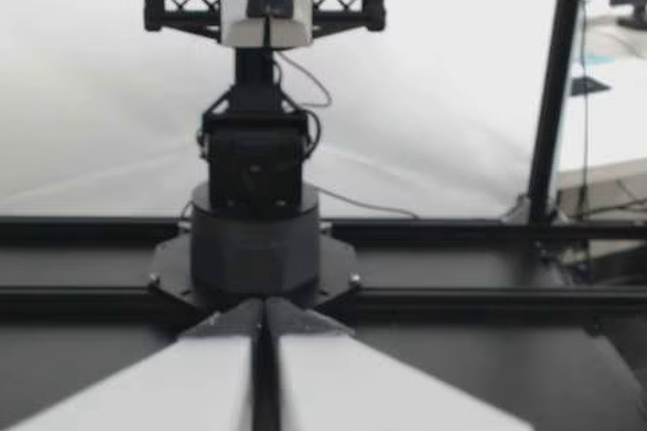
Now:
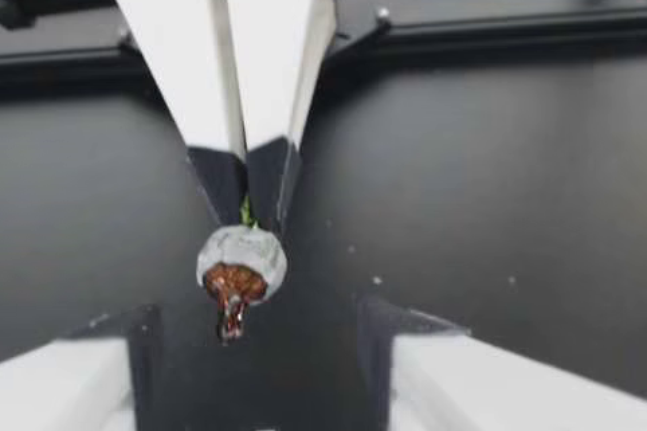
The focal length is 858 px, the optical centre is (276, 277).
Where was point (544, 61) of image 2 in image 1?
[481, 324]
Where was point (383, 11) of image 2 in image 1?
[355, 276]
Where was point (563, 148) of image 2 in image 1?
[490, 392]
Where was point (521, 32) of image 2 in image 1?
[464, 301]
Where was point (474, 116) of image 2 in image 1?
[424, 363]
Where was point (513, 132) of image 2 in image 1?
[453, 377]
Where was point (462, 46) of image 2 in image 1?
[418, 308]
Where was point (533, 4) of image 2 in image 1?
[475, 279]
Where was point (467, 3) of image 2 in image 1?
[424, 275]
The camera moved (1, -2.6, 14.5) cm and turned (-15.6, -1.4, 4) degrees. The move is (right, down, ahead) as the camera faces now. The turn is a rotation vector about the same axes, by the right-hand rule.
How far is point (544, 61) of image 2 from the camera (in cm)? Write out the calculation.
Same point in image 1: (481, 324)
Lens distortion: small
With the camera's turn undone = (481, 324) rotated by (15.6, 1.4, -4) degrees = (503, 71)
Parallax in x = 503 - 544 = -41 px
Pixels from centre = 503 - 276 = 227 px
Depth = (focal length * move right - pixels from centre * move ahead) / parallax = (858 * 1 - 227 * 14.5) / (-41) = (858 - 3291.5) / (-41) = -2433.5 / (-41) = 59.4 cm
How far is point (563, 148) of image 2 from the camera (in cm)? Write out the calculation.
Same point in image 1: (490, 392)
Lens distortion: small
With the camera's turn undone = (490, 392) rotated by (15.6, 1.4, -4) degrees = (513, 141)
Parallax in x = 513 - 563 = -50 px
Pixels from centre = 513 - 276 = 237 px
Depth = (focal length * move right - pixels from centre * move ahead) / parallax = (858 * 1 - 237 * 14.5) / (-50) = (858 - 3436.5) / (-50) = -2578.5 / (-50) = 51.6 cm
